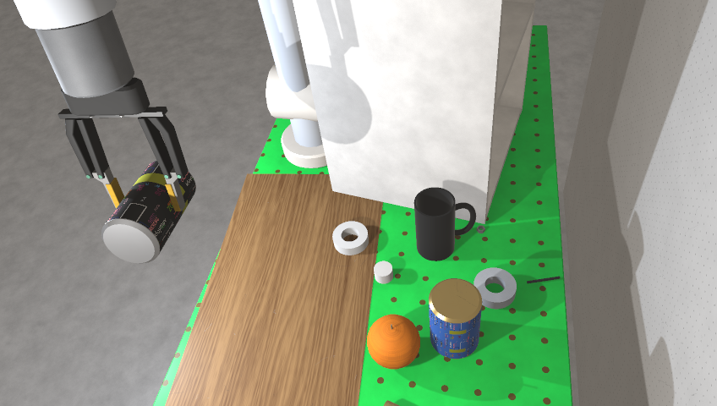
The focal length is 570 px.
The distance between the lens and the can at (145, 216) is 0.62 m.
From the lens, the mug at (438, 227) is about 0.91 m away.
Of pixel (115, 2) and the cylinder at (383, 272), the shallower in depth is pixel (115, 2).
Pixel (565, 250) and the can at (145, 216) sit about 1.38 m from each other.
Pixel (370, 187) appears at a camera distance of 1.07 m.
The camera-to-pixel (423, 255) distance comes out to 0.98 m.
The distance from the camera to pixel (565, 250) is 1.70 m.
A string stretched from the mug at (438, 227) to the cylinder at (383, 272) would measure 0.12 m.
